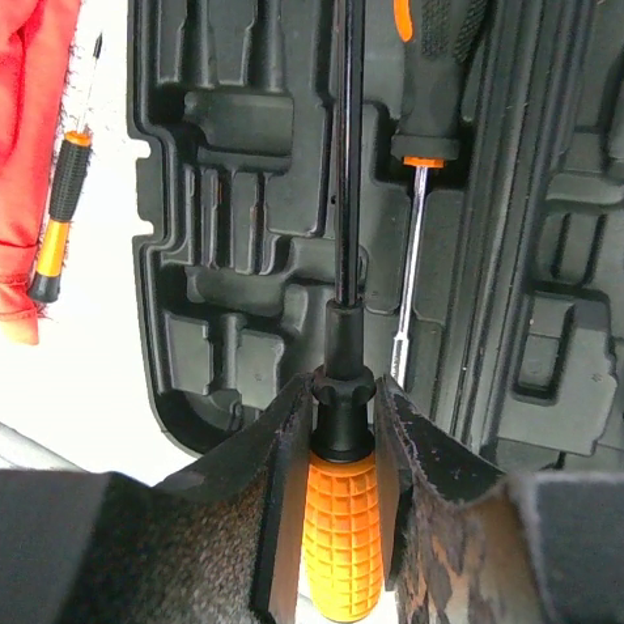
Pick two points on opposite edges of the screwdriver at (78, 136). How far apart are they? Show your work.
Real size ≈ 13.9 cm
Opposite edges: (40, 303), (102, 36)
Apparent size = √((102 − 40)² + (303 − 36)²) = 274 px
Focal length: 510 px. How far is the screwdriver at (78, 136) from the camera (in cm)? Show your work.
Depth = focal length × real size ÷ apparent size = 510 × 13.9 ÷ 274 = 25.9 cm
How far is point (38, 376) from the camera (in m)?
0.313
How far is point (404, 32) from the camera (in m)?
0.170
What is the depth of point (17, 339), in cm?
28.6
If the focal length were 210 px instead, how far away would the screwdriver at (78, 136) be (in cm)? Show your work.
Depth = focal length × real size ÷ apparent size = 210 × 13.9 ÷ 274 = 10.7 cm
